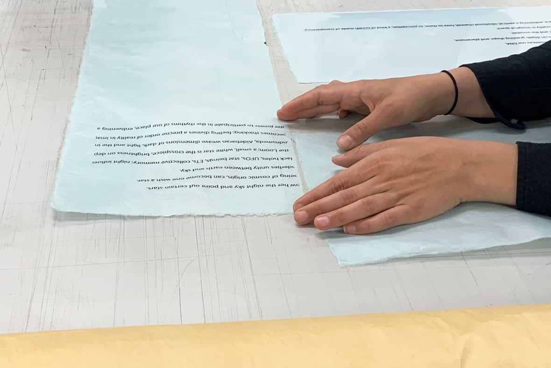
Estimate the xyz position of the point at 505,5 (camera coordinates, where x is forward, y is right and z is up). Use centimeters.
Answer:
(98, 42, 33)

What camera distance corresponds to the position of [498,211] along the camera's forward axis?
1.98ft

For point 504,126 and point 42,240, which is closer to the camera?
point 42,240

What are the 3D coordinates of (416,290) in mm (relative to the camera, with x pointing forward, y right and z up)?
(516, 136, -103)

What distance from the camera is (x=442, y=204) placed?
59 cm

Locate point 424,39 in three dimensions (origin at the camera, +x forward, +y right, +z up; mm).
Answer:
(883, 246, 239)

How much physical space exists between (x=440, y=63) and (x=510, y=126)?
16 centimetres

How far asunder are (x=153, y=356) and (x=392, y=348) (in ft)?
0.63

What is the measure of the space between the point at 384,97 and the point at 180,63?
314mm

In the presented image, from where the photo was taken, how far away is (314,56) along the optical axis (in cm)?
84

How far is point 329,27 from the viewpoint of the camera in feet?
2.97

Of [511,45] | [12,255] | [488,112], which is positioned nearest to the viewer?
[12,255]

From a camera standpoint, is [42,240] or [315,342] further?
[42,240]

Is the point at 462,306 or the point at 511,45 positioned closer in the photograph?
the point at 462,306

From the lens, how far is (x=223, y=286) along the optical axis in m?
0.51

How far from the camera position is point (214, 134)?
0.68 m

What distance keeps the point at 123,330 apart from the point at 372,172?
31cm

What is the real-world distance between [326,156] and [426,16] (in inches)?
17.0

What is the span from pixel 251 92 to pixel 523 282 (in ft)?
1.40

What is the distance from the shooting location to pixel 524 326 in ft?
1.51

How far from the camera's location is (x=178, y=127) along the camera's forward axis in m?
0.68

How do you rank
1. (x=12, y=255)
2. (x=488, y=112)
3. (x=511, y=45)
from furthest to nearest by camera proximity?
(x=511, y=45) > (x=488, y=112) > (x=12, y=255)

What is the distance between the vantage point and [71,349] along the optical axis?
425 mm
